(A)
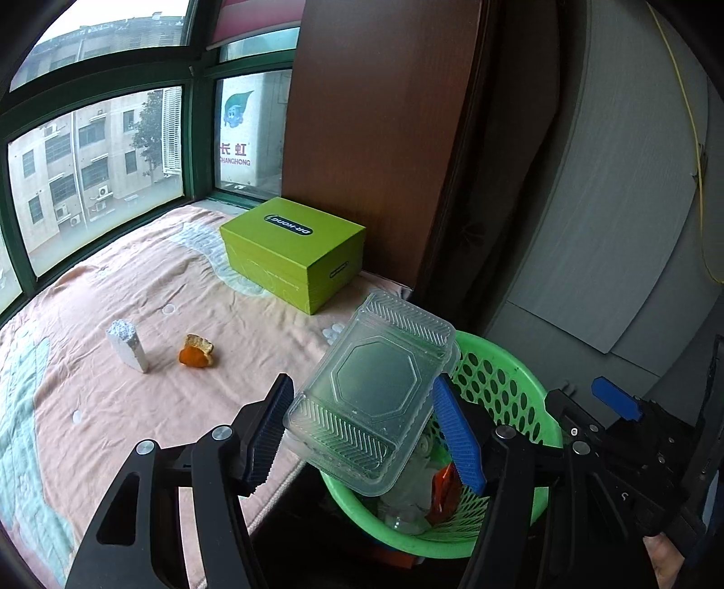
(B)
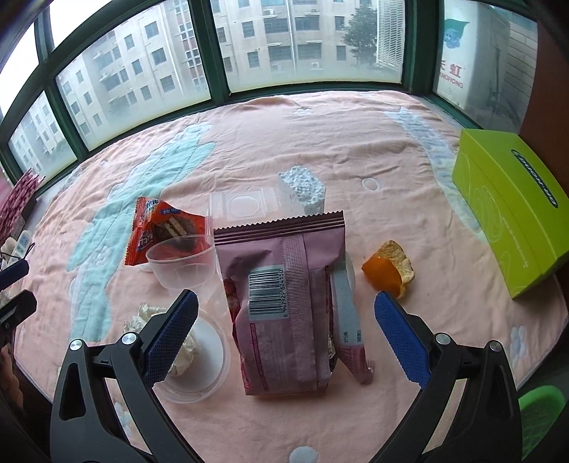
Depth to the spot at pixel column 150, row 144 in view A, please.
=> Along the camera's viewing axis, the spot at pixel column 150, row 144 in view A is 52.2 centimetres out.
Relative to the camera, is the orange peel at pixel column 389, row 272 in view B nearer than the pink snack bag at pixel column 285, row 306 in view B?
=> No.
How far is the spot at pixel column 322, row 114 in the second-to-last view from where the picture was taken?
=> Looking through the camera, the spot at pixel column 322, row 114 in the second-to-last view is about 37.7 centimetres away.
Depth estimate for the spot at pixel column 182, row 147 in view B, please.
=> The spot at pixel column 182, row 147 in view B sits 40.3 centimetres from the camera.
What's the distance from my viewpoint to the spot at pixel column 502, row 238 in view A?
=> The spot at pixel column 502, row 238 in view A has a depth from the camera of 69.2 centimetres.
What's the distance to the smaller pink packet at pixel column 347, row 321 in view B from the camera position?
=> The distance between the lens and the smaller pink packet at pixel column 347, row 321 in view B is 11.8 centimetres.
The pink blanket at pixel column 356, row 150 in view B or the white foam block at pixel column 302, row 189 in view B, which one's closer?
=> Of the white foam block at pixel column 302, row 189 in view B and the pink blanket at pixel column 356, row 150 in view B, the one in front from the camera's view is the white foam block.
